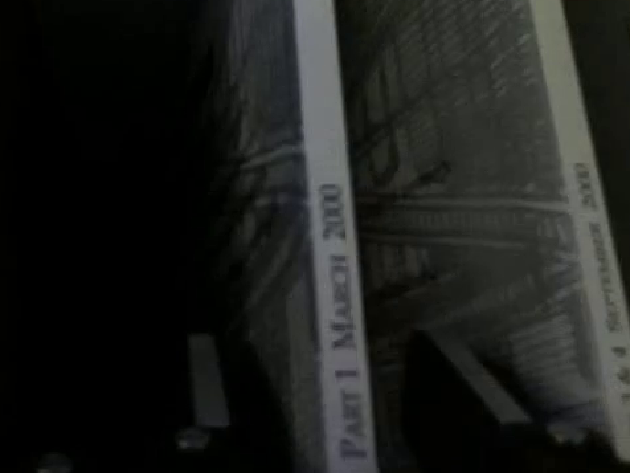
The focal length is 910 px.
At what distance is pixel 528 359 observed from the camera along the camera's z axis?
0.157m

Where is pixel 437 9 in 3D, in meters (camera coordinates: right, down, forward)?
(0.024, -0.046, 0.195)

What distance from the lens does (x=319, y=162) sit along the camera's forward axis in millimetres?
144

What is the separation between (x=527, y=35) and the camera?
0.556ft

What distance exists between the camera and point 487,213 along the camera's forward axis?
17.3 centimetres

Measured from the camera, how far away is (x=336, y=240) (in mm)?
140

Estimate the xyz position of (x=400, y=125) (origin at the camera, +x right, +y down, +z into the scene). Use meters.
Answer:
(0.017, -0.024, 0.203)

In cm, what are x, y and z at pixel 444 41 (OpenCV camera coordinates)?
(2.5, -3.9, 19.2)

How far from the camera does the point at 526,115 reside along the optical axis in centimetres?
16.6

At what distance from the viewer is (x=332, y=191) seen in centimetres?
14.3

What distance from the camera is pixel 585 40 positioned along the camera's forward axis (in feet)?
0.739

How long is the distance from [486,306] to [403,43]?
0.219 feet

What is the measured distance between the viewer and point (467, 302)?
174mm

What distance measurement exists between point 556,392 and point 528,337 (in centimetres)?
1.1
